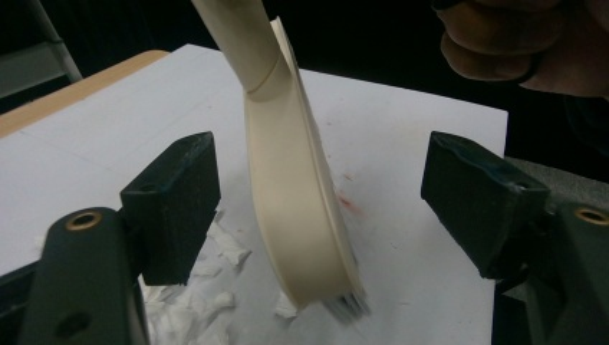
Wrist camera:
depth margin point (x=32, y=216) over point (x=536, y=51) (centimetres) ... 12
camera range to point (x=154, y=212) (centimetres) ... 7
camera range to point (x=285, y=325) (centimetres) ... 19
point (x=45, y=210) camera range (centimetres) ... 27
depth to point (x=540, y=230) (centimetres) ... 7
